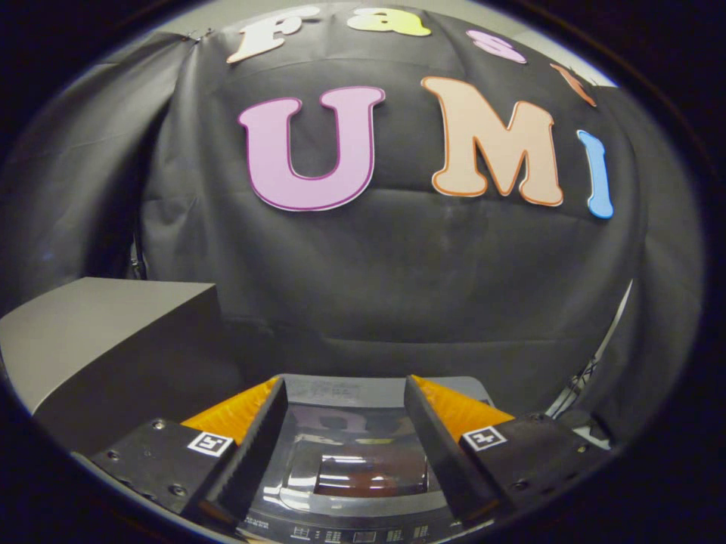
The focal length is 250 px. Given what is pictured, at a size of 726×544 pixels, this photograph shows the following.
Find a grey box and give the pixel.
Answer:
(109,340)

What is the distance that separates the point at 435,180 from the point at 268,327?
518 millimetres

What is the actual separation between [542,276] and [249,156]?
27.66 inches

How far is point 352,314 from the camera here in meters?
0.522

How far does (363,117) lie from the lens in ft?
1.221

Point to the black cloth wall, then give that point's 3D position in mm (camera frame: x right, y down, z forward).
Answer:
(389, 287), at (53, 35, 495)

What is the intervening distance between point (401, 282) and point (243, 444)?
447mm

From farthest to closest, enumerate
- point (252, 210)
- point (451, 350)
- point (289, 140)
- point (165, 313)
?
point (451, 350) > point (252, 210) > point (289, 140) > point (165, 313)

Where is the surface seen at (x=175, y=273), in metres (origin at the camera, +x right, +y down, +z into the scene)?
(-0.480, 0.000, 0.504)

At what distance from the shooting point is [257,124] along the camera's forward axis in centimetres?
39.4

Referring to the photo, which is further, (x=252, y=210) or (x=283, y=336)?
(x=283, y=336)

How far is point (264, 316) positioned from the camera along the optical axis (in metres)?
0.548

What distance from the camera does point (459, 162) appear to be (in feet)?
1.222

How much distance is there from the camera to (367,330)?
0.532m

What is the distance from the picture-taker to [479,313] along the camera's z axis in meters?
0.501

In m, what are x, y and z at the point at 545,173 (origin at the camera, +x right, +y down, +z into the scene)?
(0.385, -0.241, 0.372)

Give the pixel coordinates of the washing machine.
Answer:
[351,468]

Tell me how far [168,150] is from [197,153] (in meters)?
0.108

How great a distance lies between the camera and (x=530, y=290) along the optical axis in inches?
18.70
